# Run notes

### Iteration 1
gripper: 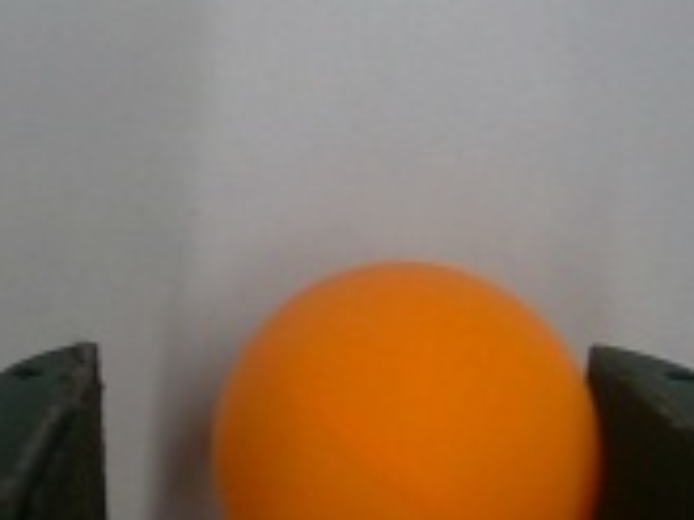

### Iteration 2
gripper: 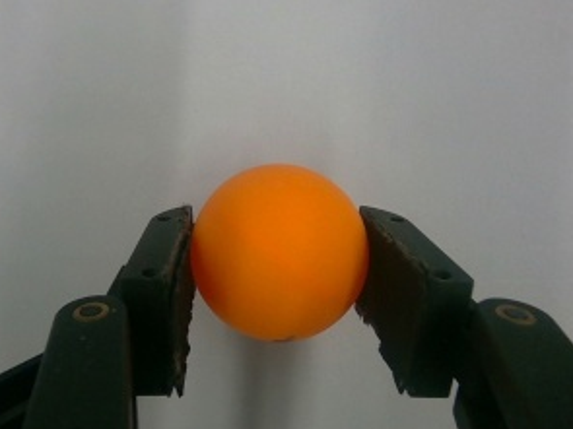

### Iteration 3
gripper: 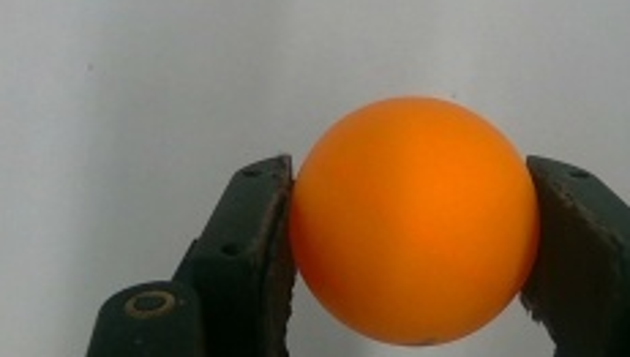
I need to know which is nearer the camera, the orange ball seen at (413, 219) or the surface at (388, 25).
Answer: Should be the orange ball seen at (413, 219).
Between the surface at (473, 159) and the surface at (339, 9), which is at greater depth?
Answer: The surface at (339, 9) sits farther back.
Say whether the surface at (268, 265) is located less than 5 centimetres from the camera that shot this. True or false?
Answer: False.
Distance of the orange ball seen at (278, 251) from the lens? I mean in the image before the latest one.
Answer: I'd estimate 7.5 centimetres.
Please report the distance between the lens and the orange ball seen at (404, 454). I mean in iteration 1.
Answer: I'd say 8.5 centimetres.
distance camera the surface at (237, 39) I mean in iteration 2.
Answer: Estimated at 14.2 centimetres.
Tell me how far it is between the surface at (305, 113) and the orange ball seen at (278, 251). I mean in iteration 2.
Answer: Around 8.0 centimetres, point to point.
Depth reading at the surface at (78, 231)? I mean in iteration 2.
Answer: The surface at (78, 231) sits about 13.8 centimetres away.
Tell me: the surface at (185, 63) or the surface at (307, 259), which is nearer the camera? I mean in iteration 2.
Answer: the surface at (307, 259)
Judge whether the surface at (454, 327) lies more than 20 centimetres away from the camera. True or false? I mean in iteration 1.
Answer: False.
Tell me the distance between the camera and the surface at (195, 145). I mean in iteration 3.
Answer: The surface at (195, 145) sits about 21.3 centimetres away.
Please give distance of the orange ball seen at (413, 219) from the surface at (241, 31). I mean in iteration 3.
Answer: ~15.4 centimetres
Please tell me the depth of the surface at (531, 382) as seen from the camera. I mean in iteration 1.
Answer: It's about 9.0 centimetres away.
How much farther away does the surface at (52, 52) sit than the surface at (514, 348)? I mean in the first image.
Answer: That's about 3.6 centimetres.
